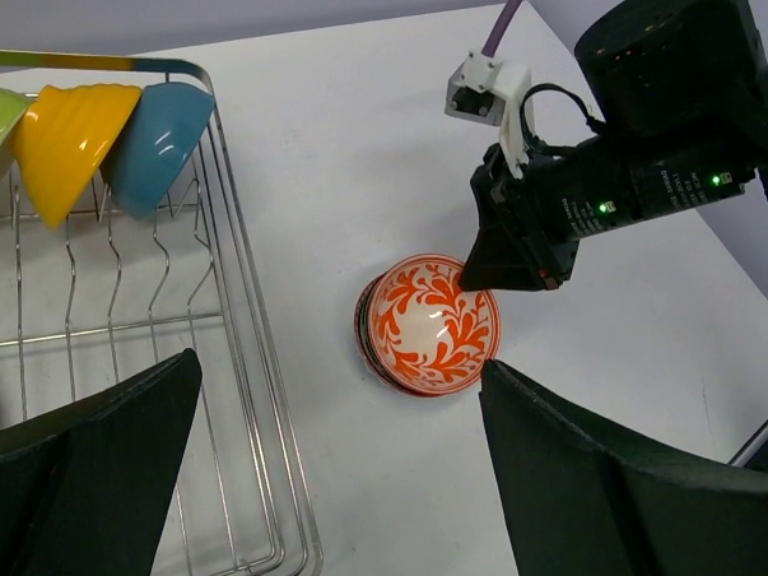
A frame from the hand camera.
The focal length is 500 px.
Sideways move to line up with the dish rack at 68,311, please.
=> 232 mm left to line up with the dish rack at 68,311.
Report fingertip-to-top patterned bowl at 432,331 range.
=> My estimate: 271 mm.
